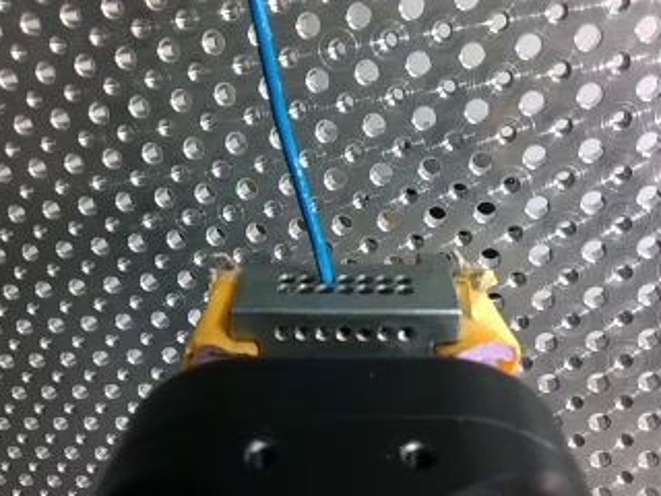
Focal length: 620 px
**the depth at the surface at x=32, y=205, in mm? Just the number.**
300

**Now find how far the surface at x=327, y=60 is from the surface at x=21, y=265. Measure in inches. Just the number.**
7.4

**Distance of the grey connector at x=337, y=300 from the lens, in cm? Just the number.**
12.0

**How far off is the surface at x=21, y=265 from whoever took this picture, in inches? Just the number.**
12.4

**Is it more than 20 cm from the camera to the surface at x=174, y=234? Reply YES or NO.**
YES

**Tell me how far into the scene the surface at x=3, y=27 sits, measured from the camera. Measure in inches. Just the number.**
10.6

